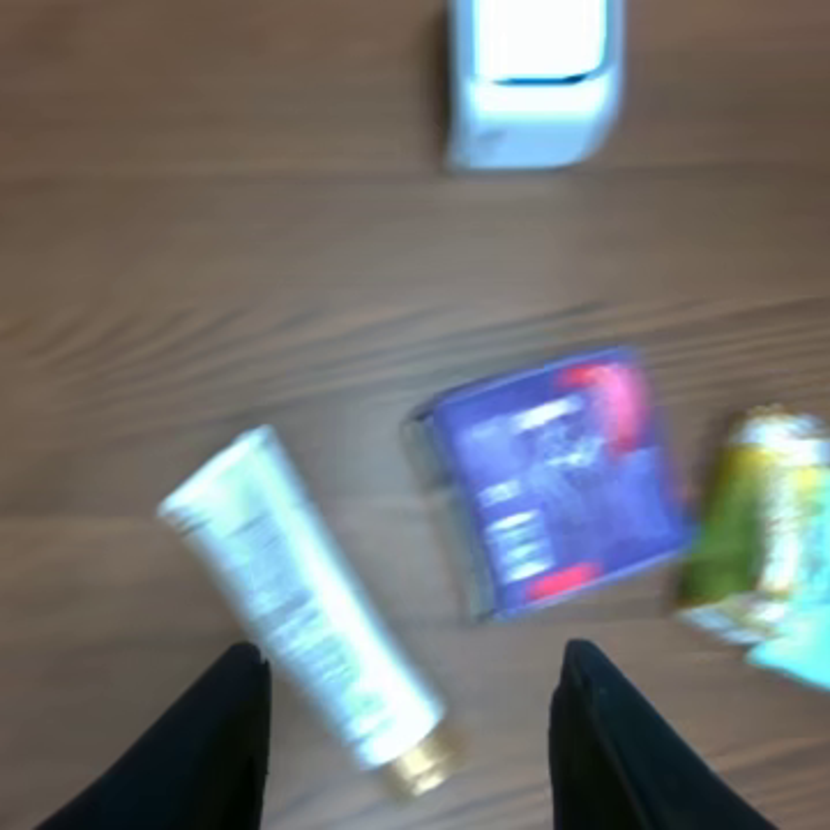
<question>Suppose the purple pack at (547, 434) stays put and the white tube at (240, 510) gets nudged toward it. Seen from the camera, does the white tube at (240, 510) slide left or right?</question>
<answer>Right</answer>
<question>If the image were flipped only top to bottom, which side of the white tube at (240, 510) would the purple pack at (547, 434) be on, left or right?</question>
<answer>Right</answer>
